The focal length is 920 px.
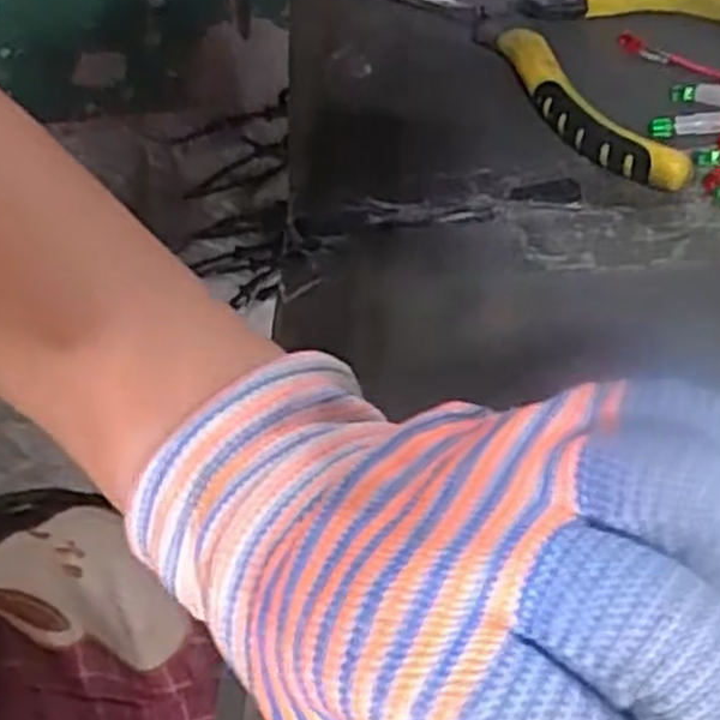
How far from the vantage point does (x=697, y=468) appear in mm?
151

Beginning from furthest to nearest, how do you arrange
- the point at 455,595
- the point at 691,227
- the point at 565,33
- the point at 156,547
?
1. the point at 565,33
2. the point at 691,227
3. the point at 156,547
4. the point at 455,595

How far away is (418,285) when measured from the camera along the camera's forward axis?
28.2cm

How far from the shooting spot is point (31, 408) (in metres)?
0.243

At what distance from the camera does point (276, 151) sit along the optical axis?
4.405 feet

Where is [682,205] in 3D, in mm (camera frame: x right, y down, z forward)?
(102, -49, 279)

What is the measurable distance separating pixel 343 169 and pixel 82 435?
12.9cm

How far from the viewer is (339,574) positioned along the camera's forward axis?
0.531ft

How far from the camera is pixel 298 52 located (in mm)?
334

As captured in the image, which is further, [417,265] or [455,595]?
[417,265]

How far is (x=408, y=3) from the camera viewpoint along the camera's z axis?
33.8cm

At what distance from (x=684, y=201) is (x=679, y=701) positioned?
0.608 ft

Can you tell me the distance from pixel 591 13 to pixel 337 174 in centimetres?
11.1

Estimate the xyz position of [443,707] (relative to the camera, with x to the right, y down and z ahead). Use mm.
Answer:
(13, 52, 143)

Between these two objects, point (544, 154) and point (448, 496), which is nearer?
point (448, 496)

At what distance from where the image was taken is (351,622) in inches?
6.07

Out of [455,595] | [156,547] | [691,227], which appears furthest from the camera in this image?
[691,227]

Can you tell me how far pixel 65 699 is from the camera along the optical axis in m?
0.322

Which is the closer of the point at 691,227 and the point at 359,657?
the point at 359,657

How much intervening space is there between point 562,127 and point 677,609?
0.197 metres

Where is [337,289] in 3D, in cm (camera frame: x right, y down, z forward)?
(-0.6, -2.2, 28.6)

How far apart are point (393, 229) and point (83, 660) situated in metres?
0.182

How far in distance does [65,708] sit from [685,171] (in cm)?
25.8
